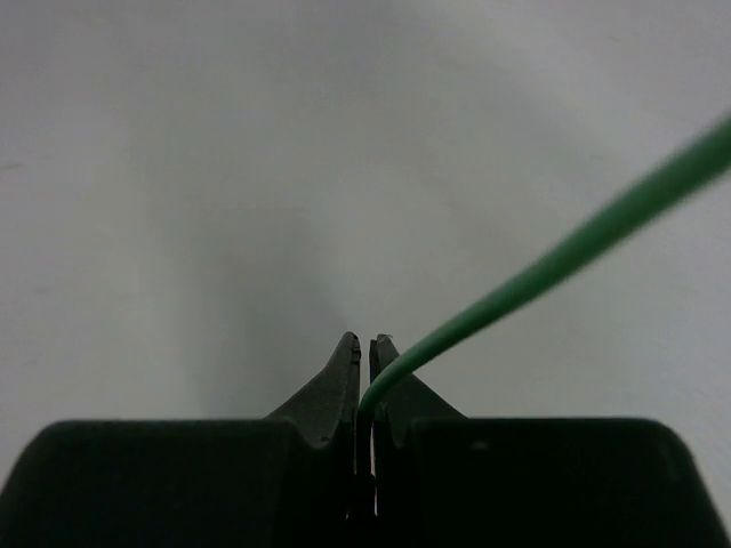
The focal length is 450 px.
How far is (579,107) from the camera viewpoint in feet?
0.890

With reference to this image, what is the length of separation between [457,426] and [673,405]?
0.710ft

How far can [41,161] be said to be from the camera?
0.270 metres

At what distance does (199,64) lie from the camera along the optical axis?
0.299m

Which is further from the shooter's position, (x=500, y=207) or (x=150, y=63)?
(x=150, y=63)

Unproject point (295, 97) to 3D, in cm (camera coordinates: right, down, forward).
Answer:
(-4.8, -11.4, 28.3)

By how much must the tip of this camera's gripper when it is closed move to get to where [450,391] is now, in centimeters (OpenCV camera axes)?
(3.9, 2.9, 5.8)

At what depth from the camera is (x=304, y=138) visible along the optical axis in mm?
269

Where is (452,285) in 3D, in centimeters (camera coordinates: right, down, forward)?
(4.1, 0.5, 22.8)

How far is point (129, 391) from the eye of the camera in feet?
0.697

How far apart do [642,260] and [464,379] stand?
0.114m

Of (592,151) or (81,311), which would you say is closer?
(81,311)

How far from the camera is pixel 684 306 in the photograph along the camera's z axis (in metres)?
0.219

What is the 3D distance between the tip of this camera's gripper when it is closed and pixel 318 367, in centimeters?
7.2

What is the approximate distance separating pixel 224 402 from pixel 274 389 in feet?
0.078

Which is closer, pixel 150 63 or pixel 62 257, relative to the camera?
pixel 62 257

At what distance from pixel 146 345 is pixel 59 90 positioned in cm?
19.7

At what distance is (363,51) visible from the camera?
297 mm

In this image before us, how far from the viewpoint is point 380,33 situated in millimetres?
304

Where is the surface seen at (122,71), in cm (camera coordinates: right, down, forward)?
(-16.7, -13.8, 29.9)

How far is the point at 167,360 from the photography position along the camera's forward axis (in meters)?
0.218

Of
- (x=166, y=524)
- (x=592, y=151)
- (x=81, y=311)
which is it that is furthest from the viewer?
(x=592, y=151)

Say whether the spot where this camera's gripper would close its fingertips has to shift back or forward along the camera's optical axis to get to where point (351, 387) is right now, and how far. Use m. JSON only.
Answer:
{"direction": "back", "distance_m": 0.051}

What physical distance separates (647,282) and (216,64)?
0.958 ft

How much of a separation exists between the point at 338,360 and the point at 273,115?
0.683 ft

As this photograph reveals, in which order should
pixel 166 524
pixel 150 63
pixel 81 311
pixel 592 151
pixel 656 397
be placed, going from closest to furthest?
pixel 166 524 → pixel 656 397 → pixel 81 311 → pixel 592 151 → pixel 150 63

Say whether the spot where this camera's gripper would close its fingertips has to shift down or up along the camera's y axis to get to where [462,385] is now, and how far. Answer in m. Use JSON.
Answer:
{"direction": "down", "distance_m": 0.027}
